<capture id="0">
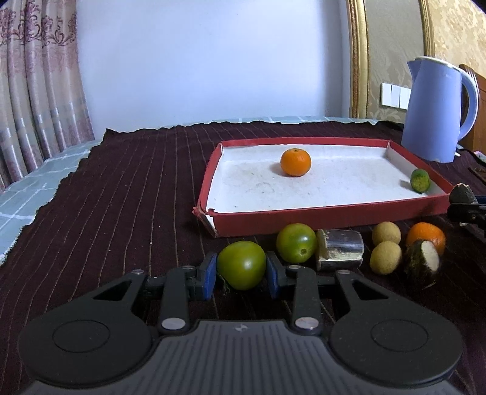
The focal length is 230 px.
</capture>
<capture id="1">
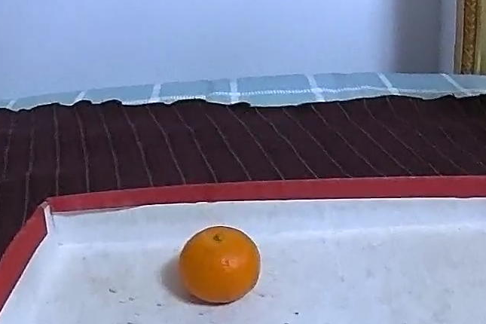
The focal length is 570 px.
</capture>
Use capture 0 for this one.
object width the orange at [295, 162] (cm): 4.3
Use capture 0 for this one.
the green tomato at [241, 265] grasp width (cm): 3.1
